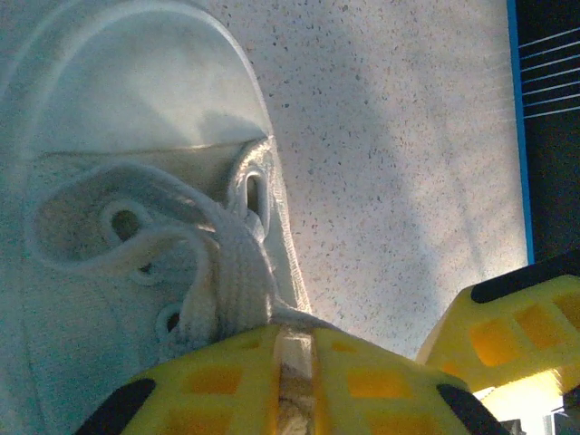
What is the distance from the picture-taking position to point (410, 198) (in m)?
0.29

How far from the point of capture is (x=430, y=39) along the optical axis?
12.52 inches

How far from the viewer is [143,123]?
88 mm

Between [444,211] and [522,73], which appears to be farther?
[522,73]

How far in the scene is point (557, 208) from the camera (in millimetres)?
569

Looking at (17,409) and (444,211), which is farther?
(444,211)

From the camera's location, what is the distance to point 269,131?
0.12 meters

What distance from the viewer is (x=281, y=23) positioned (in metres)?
0.19

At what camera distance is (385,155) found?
0.26 m

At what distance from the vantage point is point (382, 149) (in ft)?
0.85

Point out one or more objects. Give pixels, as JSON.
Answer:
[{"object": "laces", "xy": [227, 273]}]

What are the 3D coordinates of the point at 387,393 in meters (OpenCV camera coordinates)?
(0.019, 0.035, 0.069)

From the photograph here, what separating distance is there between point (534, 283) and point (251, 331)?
79 mm

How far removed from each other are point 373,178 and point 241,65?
15.9 cm

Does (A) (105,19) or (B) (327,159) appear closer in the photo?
(A) (105,19)

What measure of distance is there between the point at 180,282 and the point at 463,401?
6.4 cm

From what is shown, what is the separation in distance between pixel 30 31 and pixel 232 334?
0.282ft

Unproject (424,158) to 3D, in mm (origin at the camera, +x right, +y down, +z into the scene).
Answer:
(117, -51, 306)
